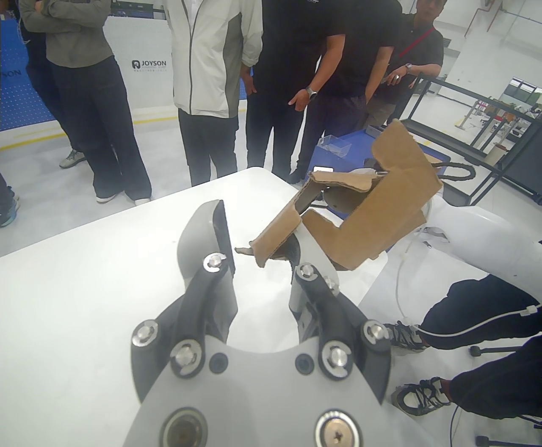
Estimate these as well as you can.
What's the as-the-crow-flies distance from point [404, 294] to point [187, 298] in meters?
1.64 m

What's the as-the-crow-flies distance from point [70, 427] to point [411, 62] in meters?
2.16 m

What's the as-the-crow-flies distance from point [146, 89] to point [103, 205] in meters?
1.84 m

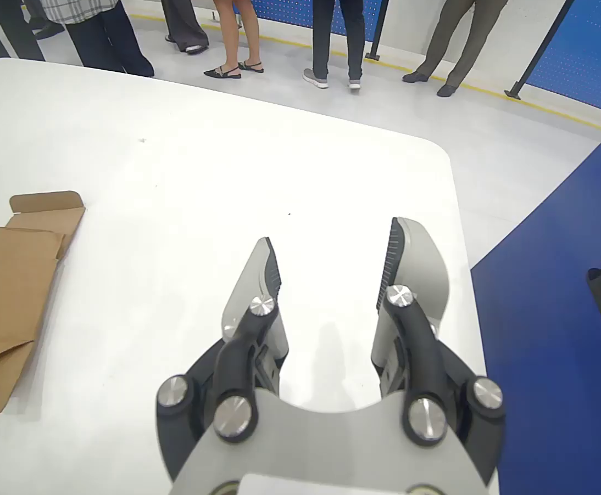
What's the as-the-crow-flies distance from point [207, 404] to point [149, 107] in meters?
0.52 m

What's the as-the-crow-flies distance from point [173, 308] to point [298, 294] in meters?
0.12 m

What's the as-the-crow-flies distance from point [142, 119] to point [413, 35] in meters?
2.82 m

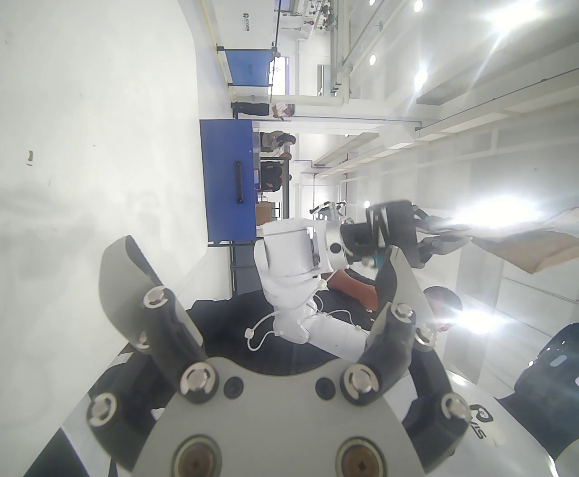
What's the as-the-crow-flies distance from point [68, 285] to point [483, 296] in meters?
5.82 m

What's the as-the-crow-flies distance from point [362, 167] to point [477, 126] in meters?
3.29 m

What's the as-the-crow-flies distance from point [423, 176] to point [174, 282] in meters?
6.35 m

